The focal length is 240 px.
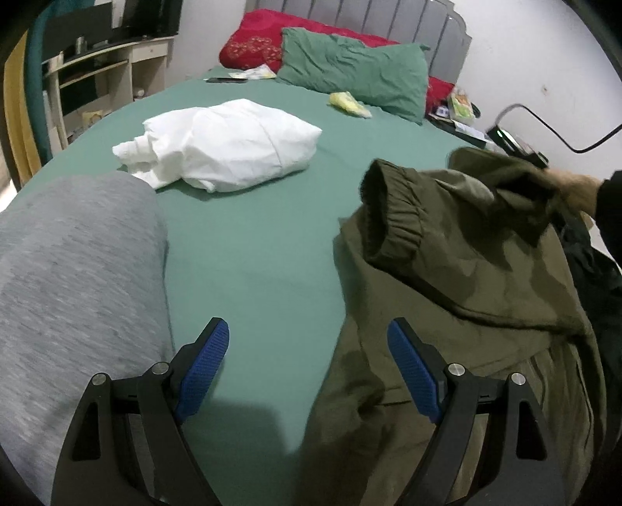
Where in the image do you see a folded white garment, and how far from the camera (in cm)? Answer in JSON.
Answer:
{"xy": [229, 144], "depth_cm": 24.0}

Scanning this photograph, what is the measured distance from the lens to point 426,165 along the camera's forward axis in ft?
1.535

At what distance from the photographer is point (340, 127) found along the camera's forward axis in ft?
1.655

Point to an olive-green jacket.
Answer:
(467, 280)

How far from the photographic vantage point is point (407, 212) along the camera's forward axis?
7.67 inches

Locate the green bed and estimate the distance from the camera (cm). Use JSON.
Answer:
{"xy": [249, 249], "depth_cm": 21.9}

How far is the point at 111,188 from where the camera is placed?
0.457 feet

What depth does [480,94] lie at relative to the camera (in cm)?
119.5

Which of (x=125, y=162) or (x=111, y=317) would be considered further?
(x=125, y=162)

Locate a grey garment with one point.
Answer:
(70, 280)

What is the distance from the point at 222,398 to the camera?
0.132m

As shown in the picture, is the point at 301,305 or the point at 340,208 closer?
the point at 301,305

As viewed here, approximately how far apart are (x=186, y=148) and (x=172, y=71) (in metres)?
1.745

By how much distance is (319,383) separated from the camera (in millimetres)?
153

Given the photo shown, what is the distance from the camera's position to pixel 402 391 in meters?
0.142

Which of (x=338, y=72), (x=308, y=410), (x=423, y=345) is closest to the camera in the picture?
(x=423, y=345)

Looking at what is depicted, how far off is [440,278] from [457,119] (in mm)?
1170

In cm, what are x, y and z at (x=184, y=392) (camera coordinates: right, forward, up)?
(-4.0, 6.1, -4.5)

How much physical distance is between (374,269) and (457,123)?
1.128m

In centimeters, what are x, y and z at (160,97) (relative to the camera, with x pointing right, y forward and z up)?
(-44.2, 50.5, 47.0)

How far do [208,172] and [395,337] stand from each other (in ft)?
0.783
